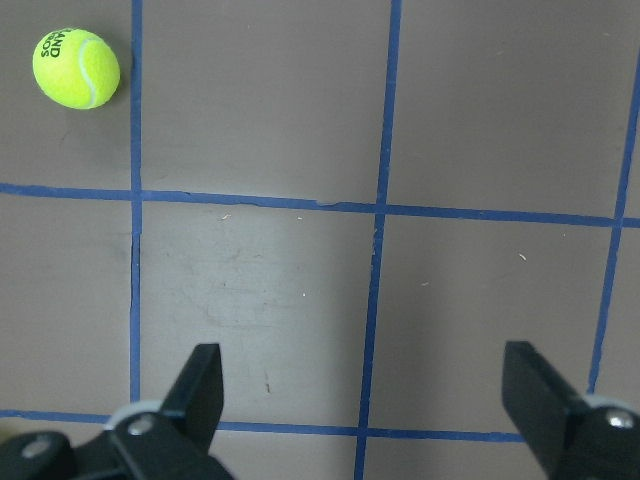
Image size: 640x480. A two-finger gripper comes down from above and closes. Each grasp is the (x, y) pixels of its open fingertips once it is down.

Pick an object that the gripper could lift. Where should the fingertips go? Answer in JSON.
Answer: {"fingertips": [[64, 118], [96, 21]]}

